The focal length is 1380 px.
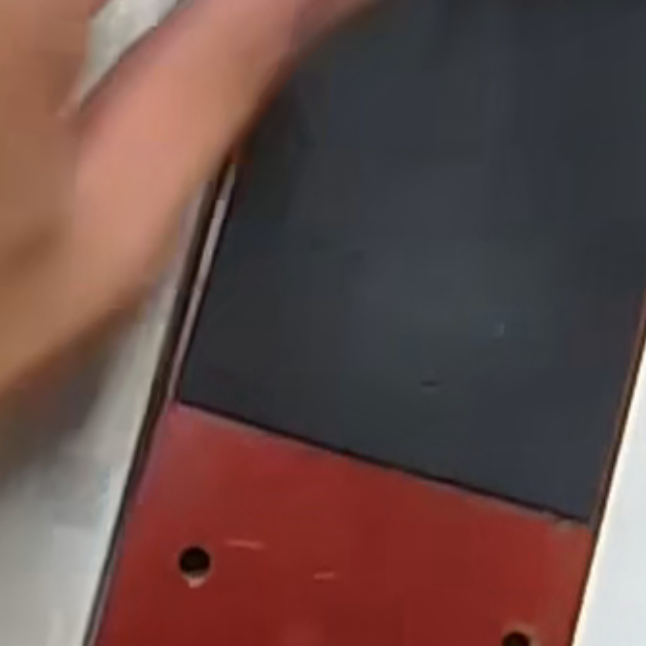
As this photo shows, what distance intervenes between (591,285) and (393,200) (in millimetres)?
39

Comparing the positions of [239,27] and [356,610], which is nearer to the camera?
[239,27]

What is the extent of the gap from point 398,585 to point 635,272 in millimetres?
71

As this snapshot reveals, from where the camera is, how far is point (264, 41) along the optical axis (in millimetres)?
203

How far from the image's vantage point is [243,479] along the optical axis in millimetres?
243

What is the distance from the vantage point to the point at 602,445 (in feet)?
0.842

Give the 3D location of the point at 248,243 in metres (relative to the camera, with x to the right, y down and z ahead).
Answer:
(-0.013, -0.014, 0.247)

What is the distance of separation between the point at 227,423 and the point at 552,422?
0.059m

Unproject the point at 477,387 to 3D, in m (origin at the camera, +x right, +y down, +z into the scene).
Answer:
(0.028, 0.012, 0.254)

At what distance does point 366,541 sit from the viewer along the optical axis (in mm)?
247

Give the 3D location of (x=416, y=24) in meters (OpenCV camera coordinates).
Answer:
(0.016, -0.053, 0.254)

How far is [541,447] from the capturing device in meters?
0.255

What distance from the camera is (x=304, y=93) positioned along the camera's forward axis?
9.85 inches

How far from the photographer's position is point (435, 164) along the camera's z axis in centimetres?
25.5

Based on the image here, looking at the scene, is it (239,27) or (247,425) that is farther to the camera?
(247,425)

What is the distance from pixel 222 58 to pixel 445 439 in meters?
0.087

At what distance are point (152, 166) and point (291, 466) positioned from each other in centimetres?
7.3

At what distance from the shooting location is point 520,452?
0.255 m

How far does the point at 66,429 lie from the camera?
0.263m
